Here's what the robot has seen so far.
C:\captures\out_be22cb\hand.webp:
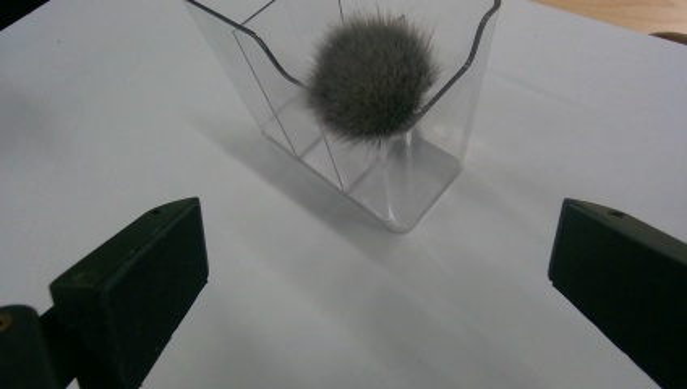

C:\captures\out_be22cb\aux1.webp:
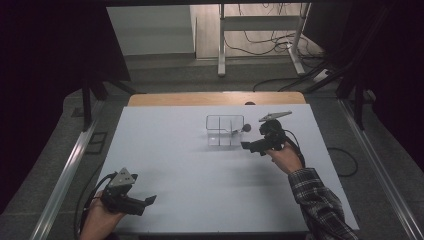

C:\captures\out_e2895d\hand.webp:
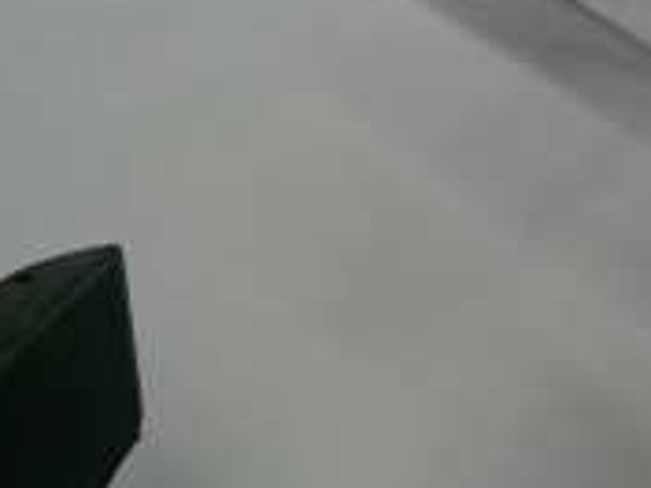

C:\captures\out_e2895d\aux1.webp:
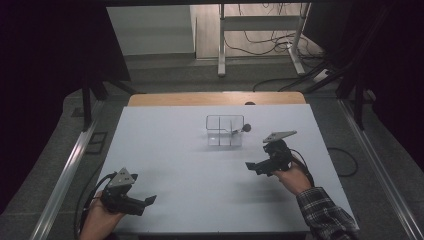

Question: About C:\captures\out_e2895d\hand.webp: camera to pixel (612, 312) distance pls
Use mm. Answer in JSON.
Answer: {"estimate_mm": 162}

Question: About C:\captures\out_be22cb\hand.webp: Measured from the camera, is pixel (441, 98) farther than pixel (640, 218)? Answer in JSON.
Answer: {"estimate": false}

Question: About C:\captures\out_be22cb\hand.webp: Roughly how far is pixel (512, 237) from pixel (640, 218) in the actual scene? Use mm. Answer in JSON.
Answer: {"estimate_mm": 62}

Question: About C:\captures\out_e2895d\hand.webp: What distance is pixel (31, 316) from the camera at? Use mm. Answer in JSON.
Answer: {"estimate_mm": 80}

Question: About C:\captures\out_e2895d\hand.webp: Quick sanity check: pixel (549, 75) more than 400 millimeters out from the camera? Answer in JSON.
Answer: {"estimate": false}

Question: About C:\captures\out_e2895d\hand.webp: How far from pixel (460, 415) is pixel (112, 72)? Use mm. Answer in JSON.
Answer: {"estimate_mm": 138}

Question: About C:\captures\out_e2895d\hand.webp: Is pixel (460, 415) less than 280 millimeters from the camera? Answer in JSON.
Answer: {"estimate": true}

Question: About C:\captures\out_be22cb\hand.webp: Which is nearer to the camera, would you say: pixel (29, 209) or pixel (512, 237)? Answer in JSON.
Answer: {"estimate": "pixel (512, 237)"}

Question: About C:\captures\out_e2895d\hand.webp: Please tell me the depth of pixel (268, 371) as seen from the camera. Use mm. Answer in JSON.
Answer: {"estimate_mm": 178}

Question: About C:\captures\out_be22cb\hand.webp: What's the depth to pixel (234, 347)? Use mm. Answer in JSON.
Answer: {"estimate_mm": 177}

